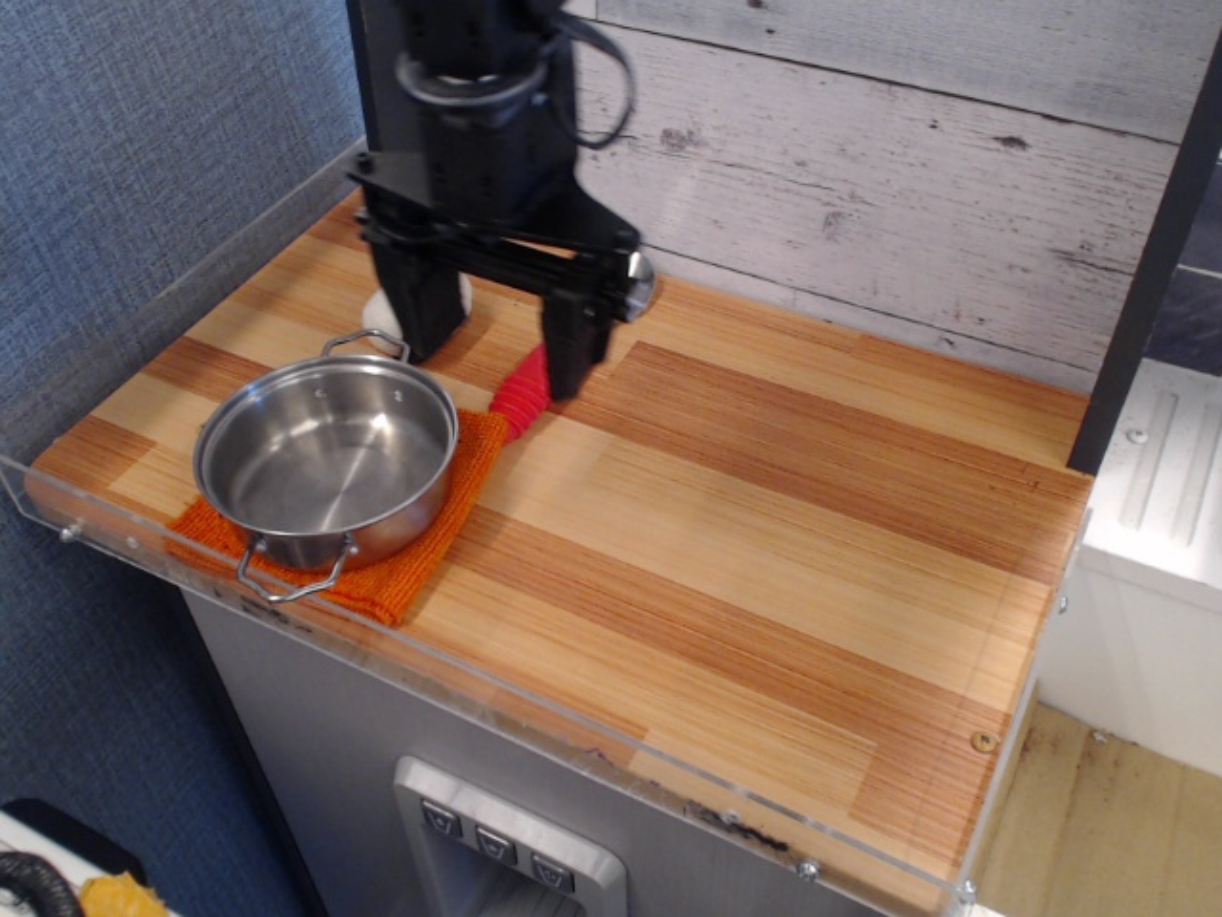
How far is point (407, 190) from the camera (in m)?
0.35
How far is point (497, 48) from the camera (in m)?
0.30
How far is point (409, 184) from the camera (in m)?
0.35
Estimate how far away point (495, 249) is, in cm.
36.1
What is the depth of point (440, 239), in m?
0.36
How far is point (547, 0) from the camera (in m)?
0.30
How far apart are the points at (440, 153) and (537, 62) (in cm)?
3.9
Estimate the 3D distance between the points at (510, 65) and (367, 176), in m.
0.07
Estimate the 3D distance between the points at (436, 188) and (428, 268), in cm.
4.6
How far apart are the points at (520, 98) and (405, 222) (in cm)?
7.5
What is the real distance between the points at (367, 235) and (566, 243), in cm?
7.0
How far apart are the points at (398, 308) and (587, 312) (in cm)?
7.4
